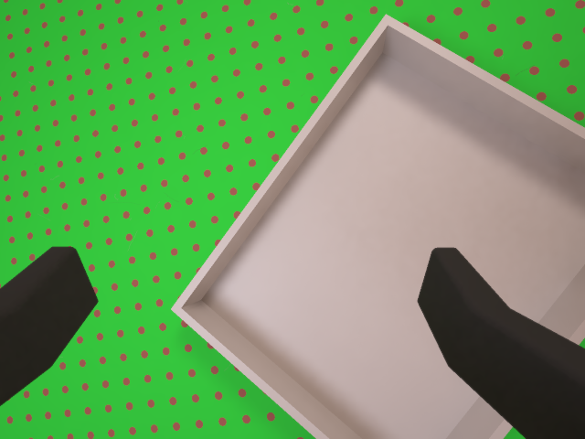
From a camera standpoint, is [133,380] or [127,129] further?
[127,129]

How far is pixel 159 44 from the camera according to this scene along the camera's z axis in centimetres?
33.3

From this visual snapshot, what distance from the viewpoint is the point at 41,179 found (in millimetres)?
346

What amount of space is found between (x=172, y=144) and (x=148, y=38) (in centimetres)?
12.1

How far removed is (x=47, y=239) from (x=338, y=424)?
34.8 cm

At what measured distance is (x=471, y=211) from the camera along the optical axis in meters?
0.268

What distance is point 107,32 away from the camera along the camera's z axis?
1.130ft

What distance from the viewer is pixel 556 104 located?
266 millimetres

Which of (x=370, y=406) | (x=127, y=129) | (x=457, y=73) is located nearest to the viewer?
(x=457, y=73)

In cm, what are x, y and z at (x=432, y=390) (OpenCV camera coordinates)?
(11.8, 14.4, 26.4)

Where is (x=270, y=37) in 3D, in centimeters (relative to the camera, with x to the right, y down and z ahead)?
(-2.2, -18.1, 31.3)

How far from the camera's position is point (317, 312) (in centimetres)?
28.4

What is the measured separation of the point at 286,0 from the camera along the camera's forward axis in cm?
31.2

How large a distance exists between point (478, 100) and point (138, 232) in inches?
13.33

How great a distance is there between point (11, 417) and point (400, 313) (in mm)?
416

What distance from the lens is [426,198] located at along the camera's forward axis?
0.275 meters

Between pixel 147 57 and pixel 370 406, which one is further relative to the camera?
pixel 147 57

